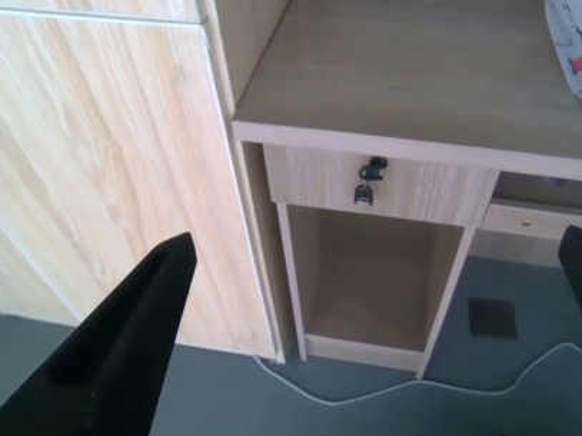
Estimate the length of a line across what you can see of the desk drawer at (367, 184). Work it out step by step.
Physical size ≈ 29.4 cm
Edge pixels: (269, 175), (488, 197)
Size in the image = √((488 - 269)² + (197 - 175)²) = 220 px
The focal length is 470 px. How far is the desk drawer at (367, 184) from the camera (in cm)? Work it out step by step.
Depth = focal length · physical size / size in the image = 470 · 29.4 / 220 = 62.8 cm
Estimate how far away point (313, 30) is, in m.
0.719
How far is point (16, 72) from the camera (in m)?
0.548
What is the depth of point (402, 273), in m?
1.145
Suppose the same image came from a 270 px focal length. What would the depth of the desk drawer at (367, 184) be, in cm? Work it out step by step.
Depth = focal length · physical size / size in the image = 270 · 29.4 / 220 = 36.1 cm
